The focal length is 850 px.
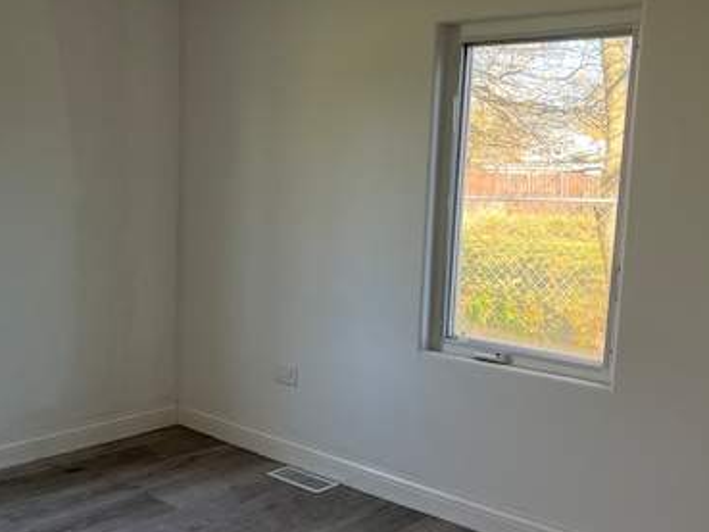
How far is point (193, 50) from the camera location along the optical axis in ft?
14.8

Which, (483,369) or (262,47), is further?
(262,47)

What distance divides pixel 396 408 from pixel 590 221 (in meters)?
1.19

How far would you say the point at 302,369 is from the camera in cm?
419

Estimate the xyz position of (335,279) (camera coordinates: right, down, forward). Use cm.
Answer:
(-9, 6, 402)

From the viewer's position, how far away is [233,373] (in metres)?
4.50

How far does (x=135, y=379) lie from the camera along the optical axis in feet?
14.9

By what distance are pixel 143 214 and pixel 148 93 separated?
639mm

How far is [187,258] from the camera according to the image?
4648mm

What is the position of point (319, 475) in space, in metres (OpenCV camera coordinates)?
(-0.17, 1.02, 4.11)

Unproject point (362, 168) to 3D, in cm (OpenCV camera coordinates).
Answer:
(3, -44, 386)

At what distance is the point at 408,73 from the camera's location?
12.1 ft

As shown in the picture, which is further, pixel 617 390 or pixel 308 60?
pixel 308 60

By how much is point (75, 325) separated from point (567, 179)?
2462 millimetres

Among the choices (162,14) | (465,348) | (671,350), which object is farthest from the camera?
(162,14)

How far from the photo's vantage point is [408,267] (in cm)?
375

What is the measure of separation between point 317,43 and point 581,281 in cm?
164

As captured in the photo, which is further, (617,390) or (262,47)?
(262,47)

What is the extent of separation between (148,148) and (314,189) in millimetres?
1015

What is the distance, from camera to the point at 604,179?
329cm

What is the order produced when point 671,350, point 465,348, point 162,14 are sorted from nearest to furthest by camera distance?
1. point 671,350
2. point 465,348
3. point 162,14

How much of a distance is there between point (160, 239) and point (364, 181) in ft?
4.38

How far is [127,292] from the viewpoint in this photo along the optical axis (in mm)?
4431
